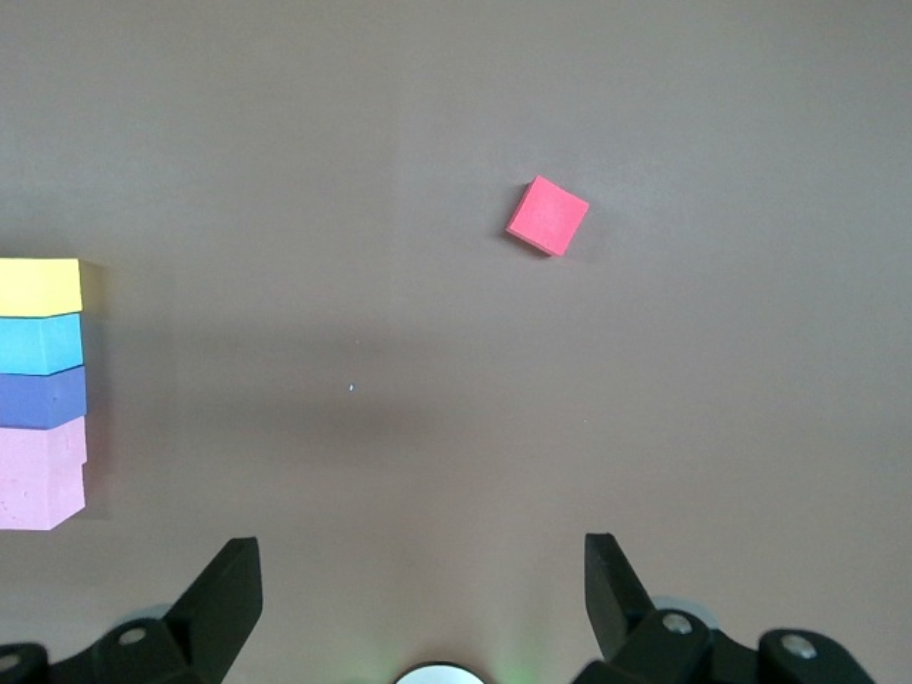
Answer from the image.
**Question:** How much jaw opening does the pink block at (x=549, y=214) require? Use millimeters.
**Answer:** 63 millimeters

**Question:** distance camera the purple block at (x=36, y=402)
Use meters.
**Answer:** 0.589 meters

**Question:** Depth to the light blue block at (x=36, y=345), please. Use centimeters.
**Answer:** 58.0 centimeters

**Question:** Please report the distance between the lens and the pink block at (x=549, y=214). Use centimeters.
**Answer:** 55.5 centimeters

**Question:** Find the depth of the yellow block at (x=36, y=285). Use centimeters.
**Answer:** 57.3 centimeters

